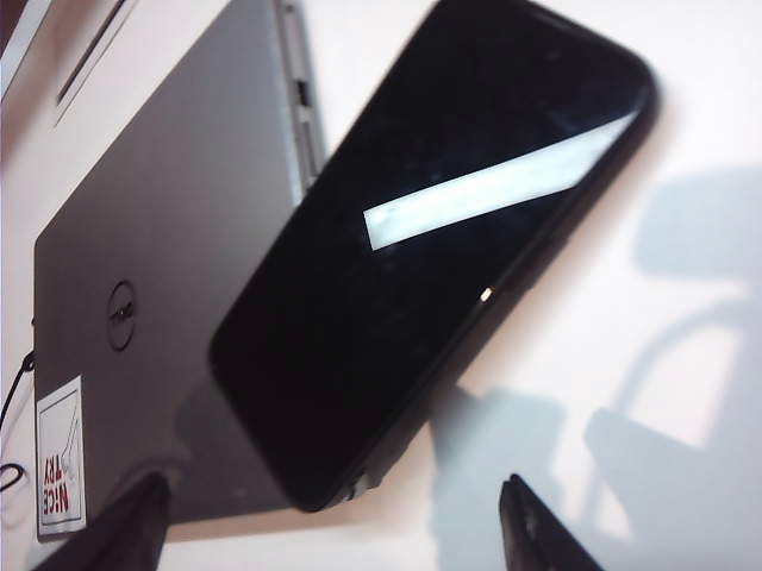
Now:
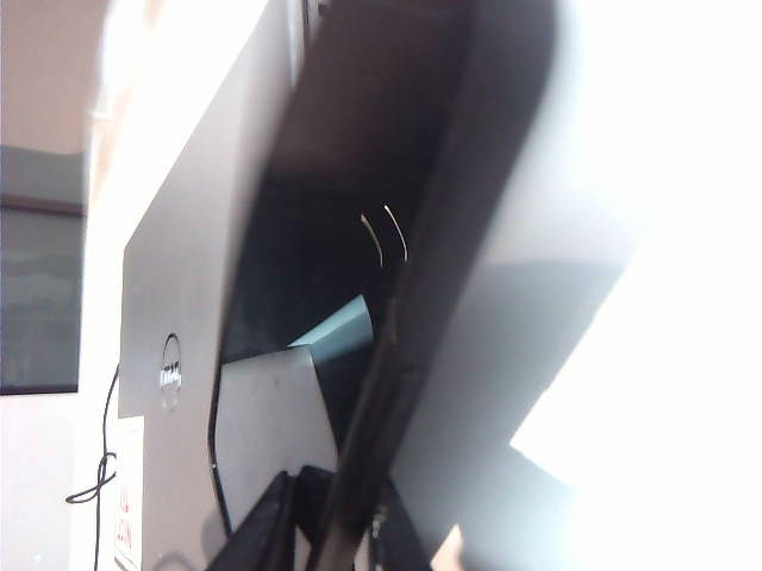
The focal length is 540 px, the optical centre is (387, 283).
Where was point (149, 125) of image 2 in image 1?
[84, 130]
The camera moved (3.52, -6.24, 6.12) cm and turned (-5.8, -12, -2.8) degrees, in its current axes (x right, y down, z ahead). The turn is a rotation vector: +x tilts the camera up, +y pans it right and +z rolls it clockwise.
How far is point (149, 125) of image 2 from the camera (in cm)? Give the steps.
Match in image 1: (84, 130)
Lens distortion: small
With the camera's turn undone = (84, 130) rotated by (5.8, 12, 2.8) degrees = (220, 74)
Parallax in x = 220 - 149 = 71 px
Pixels from centre = 220 - 387 = -167 px
Depth = (focal length * move right - pixels from centre * move ahead) / parallax = (540 * 3.52 - (-167) * 6.12) / 71 = (1900.8 - (-1022.04)) / 71 = 2922.84 / 71 = 41.2 cm
